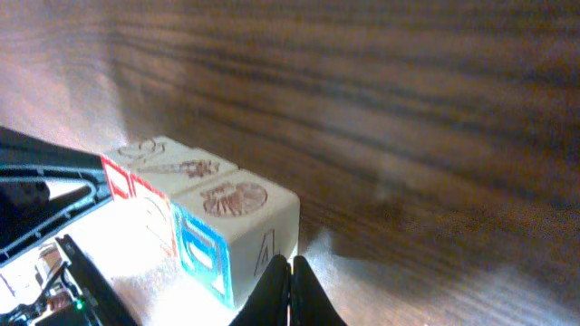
up or down, end-effector frame, gripper line to the cube at pixel (236, 214), how far
Answer in cm. Number only. Use signs: + is up.
Answer:
2.1
Which way should I jog the tool to line it up with the cube at pixel (236, 214), left or right?
Answer:
left
